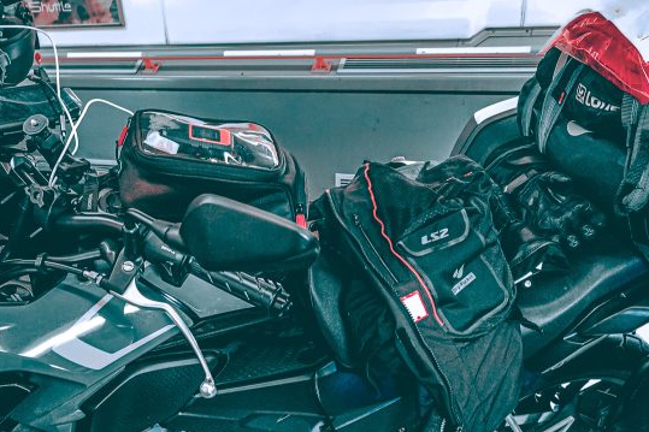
From this vantage point, how far off is the handlebar grip at column 246, row 288 in centimetres? Return JSON. Answer: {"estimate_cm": 83.7}
From this vantage point, how far off is point column 324, row 380 in centimetres? Return JSON. Answer: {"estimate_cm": 98.5}
How far from the handlebar grip at column 246, row 288 is point column 324, row 380 in centimetres? Return JSON. Answer: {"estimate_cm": 22.5}
From where this photo was taken, how far away is point column 440, row 234 in centimetres? Return JSON. Answer: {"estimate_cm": 87.8}
What's the length of the vector from point column 440, row 234 to point column 491, row 385 in centimetres? Return JSON. Answer: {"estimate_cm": 20.8}
Let me know the depth of point column 51, row 212. (in centimetres) Return JSON. Answer: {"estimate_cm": 87.3}
How far into the scene is point column 491, row 385, counting from the camera in centimetres? Return JSON. Answer: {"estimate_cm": 89.5}
